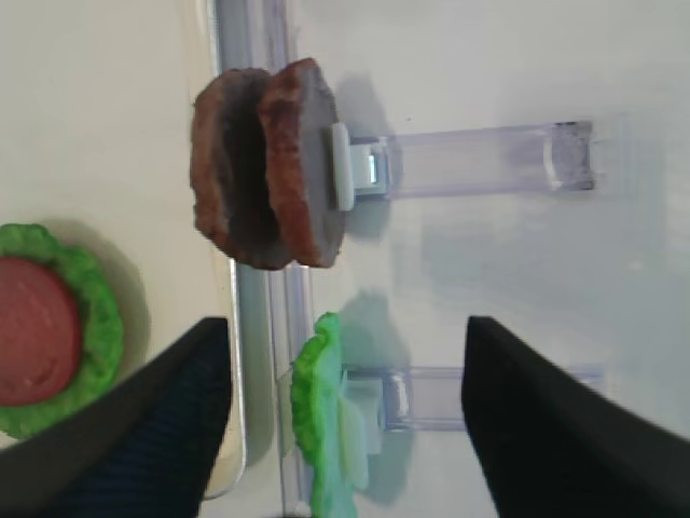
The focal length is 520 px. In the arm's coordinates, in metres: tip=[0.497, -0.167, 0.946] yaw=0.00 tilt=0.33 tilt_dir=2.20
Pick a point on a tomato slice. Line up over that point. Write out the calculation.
Tomato slice: at (39, 313)
Going straight down, the gripper lands at: (404, 255)
Error right in the picture ~ -0.191 m
Error up in the picture ~ -0.032 m
Picture right, in the arm's axes = (cos(yaw), sin(yaw)) = (cos(0.00), sin(0.00)) = (1.000, 0.000)
Picture up, in the arm's axes = (-sin(yaw), cos(yaw)) = (0.000, 1.000)
Move = error right * picture right + error up * picture up = -0.191 * (1.000, 0.000) + (-0.032) * (0.000, 1.000) = (-0.191, -0.032) m
New position = tip + move = (0.497, -0.167) + (-0.191, -0.032) = (0.306, -0.199) m
Distance to move = sqrt((-0.191)**2 + (-0.032)**2) = 0.194 m
Lined up before moving (within 0.02 m)? 0.194 >= 0.02, so no
